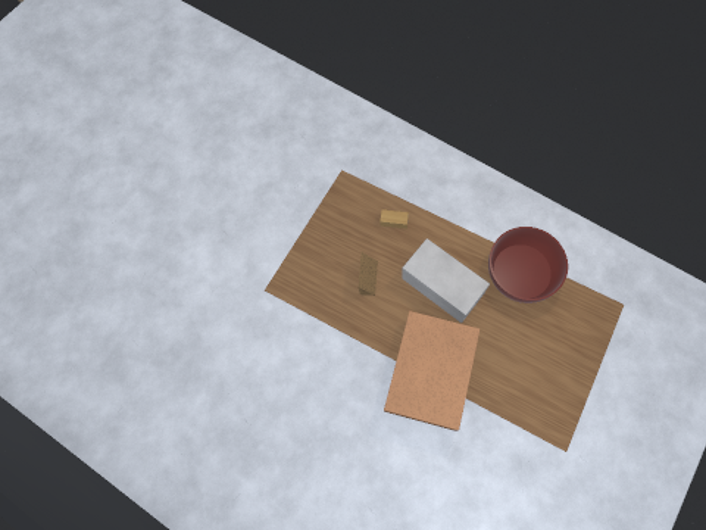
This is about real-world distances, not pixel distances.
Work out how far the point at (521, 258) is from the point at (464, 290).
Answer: 164 millimeters
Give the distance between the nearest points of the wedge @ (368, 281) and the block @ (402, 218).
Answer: 77 millimeters
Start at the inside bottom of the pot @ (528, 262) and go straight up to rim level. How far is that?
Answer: 52 millimeters
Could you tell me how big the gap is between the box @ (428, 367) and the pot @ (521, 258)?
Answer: 85 millimeters
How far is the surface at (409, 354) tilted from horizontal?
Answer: 0 deg
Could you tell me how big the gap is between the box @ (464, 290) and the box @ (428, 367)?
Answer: 14 millimeters
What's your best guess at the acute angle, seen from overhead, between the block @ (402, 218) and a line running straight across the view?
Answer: 8 deg
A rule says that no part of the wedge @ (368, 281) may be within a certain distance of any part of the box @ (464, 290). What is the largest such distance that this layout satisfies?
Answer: 51 millimeters
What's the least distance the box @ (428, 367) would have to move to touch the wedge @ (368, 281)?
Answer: 79 millimeters
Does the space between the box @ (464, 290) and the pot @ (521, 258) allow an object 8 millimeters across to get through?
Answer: yes
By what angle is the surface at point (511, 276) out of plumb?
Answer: 90 deg
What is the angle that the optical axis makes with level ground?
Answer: 70 deg
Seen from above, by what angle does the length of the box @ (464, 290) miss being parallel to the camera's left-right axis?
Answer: 40 deg
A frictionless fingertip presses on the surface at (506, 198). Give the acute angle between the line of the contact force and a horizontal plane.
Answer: 90 deg
